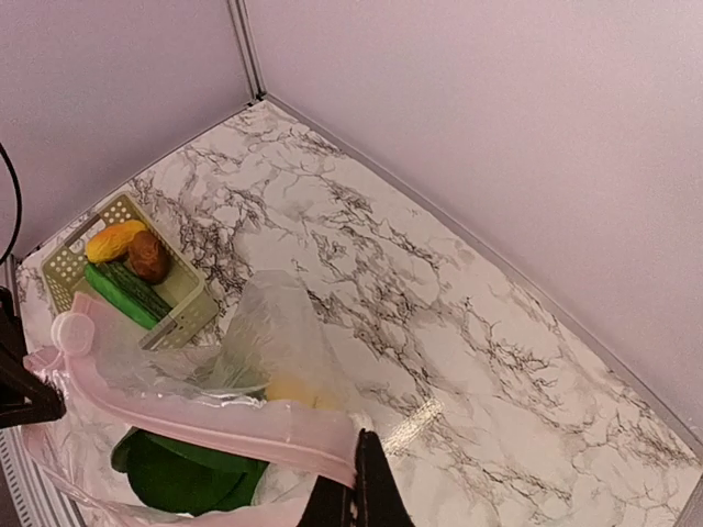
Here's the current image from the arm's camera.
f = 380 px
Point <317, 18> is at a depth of 55 centimetres.
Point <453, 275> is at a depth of 53 centimetres.
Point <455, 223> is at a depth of 59 centimetres.
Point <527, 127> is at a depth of 38 centimetres.
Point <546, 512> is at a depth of 34 centimetres.
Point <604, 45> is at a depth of 25 centimetres.
